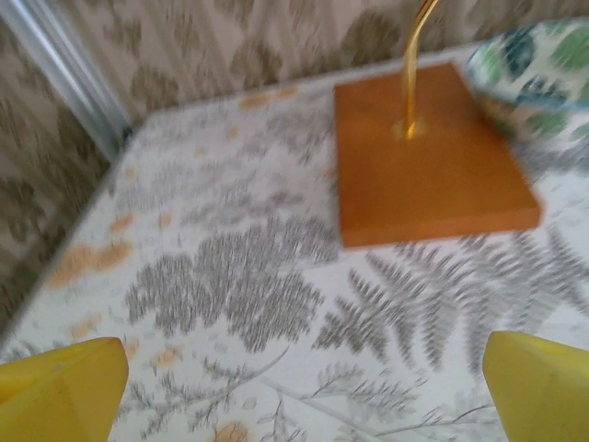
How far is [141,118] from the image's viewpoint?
50.0 centimetres

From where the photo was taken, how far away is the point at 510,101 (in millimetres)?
224

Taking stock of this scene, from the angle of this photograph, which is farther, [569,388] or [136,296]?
[136,296]

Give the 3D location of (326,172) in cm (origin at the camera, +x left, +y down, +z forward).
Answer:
(-2.4, -4.1, 30.3)

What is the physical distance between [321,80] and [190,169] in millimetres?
193

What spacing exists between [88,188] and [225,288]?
31.6 centimetres

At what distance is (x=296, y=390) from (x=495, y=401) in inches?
4.55

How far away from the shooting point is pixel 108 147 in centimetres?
48.9

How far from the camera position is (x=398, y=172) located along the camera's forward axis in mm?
255

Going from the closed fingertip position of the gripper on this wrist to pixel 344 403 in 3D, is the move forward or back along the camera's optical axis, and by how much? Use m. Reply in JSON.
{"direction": "forward", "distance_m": 0.081}

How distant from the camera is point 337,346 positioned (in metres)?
0.196

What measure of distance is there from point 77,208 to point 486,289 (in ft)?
1.454

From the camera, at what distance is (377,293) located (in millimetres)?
213

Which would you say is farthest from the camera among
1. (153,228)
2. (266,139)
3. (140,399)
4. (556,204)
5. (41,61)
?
(41,61)

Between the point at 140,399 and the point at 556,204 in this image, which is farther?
the point at 556,204

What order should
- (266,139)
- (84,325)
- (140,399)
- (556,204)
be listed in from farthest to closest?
(266,139) → (84,325) → (556,204) → (140,399)

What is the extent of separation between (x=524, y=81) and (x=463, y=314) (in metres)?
0.214

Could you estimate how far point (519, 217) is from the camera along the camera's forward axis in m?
0.213

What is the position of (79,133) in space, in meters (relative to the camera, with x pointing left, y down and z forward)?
(0.277, -0.112, 0.451)

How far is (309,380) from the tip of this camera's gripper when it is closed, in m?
0.105

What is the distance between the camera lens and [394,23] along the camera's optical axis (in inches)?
16.01

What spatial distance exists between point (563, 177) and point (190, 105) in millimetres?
412

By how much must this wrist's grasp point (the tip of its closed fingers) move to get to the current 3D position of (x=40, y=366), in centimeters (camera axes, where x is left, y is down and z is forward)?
(5.6, -0.4, -1.8)

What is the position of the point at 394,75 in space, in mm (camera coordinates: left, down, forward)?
(-97, -147, 357)

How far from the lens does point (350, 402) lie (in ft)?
0.573

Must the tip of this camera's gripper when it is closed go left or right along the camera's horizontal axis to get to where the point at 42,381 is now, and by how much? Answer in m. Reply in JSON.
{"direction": "left", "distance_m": 0.051}

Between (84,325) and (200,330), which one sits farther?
(84,325)
